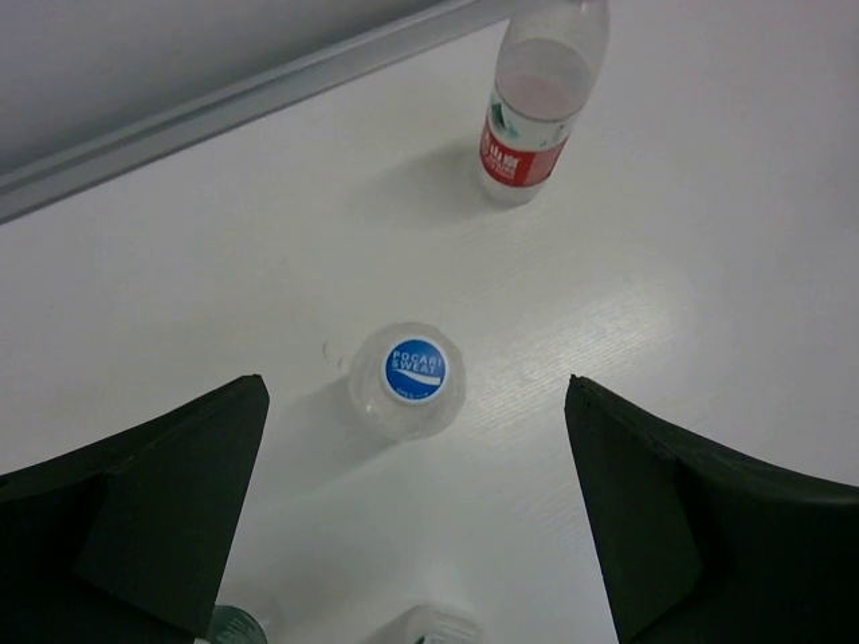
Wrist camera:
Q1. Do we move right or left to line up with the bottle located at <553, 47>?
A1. right

